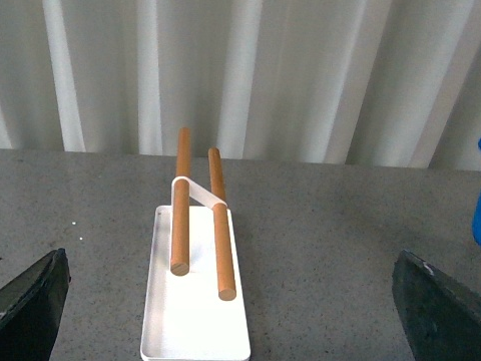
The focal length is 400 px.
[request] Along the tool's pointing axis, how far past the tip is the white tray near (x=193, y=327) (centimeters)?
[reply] The white tray near (x=193, y=327) is 20.2 cm ahead.
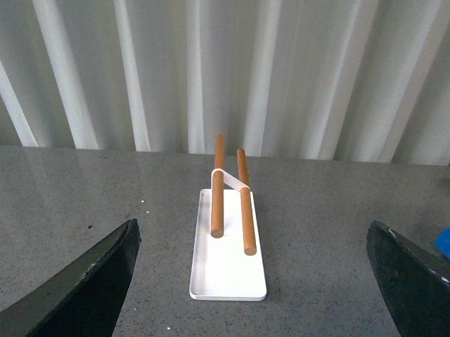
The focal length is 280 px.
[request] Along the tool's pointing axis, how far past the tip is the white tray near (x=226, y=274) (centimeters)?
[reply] The white tray near (x=226, y=274) is 20.2 cm ahead.
